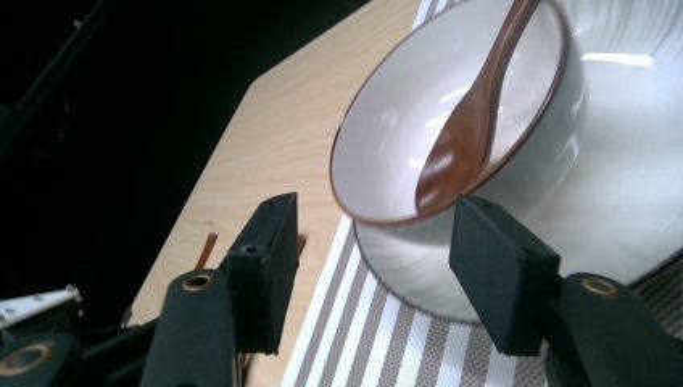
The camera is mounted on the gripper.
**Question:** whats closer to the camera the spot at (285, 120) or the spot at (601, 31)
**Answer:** The spot at (601, 31)

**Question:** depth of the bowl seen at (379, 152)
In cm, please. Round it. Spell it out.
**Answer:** Twenty centimetres

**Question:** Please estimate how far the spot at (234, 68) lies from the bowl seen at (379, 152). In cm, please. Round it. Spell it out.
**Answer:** One hundred thirty-four centimetres

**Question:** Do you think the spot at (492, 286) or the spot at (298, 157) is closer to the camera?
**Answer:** The spot at (492, 286)

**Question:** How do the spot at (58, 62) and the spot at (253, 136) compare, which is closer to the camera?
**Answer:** The spot at (253, 136)

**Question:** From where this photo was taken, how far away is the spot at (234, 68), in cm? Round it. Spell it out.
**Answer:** One hundred thirty-seven centimetres

